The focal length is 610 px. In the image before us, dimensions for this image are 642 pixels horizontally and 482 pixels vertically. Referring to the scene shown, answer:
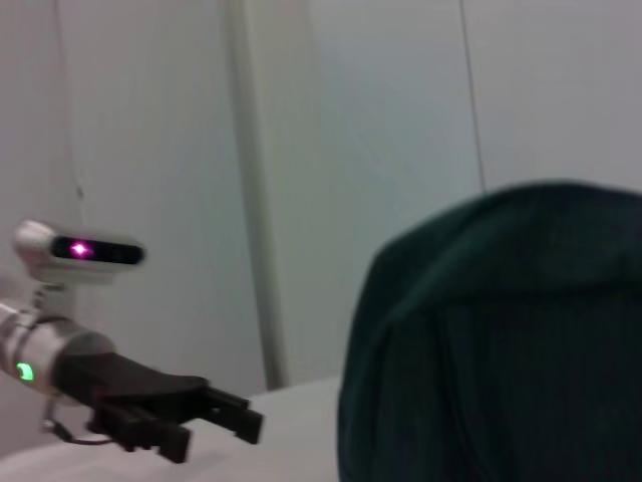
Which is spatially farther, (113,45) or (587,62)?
(113,45)

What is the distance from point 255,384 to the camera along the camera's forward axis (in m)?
1.409

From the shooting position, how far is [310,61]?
104.0 cm

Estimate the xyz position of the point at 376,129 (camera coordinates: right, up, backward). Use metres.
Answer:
(0.072, 0.166, -0.886)

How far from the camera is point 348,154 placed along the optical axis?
3.165 ft

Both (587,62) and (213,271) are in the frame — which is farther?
(213,271)

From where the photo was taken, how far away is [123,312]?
52.93 inches

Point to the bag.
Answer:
(503,341)

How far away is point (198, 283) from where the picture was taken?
136.2 centimetres

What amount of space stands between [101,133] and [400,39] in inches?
29.67

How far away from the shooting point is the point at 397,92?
0.831 m

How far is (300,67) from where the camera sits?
3.535 ft

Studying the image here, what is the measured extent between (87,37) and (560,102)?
1043 mm

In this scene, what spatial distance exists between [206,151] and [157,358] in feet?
1.564

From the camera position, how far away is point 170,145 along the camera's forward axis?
1.327 m

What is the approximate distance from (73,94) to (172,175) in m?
0.255

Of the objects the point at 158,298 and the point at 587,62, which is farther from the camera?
the point at 158,298

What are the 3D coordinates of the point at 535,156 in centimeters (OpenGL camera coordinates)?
(21.6, 9.0, -63.7)
